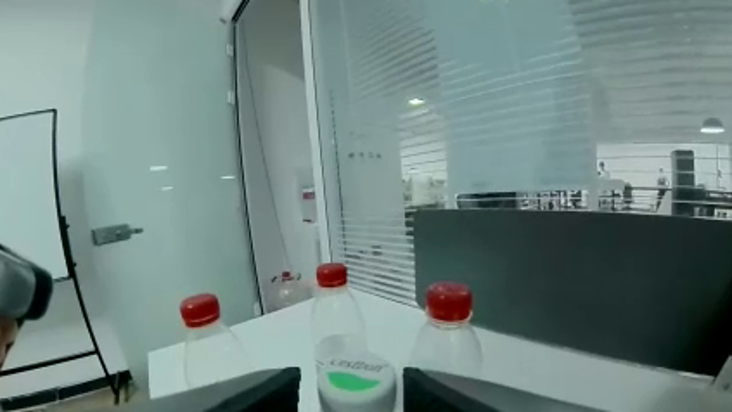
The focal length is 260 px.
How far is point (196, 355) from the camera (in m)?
0.188
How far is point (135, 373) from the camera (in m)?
1.097
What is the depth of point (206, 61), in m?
1.329
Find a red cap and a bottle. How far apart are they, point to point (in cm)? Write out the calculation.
Red cap: pixel (449, 300), depth ~ 17.1 cm
Bottle: pixel (449, 347), depth ~ 17.0 cm
Offset in the image plane ~ 3.4 cm
Depth offset = 17.1 - 17.0 = 0.1 cm
Total distance = sqrt(offset in the image plane**2 + depth offset**2) = sqrt(3.4**2 + 0.1**2) = 3.4 cm
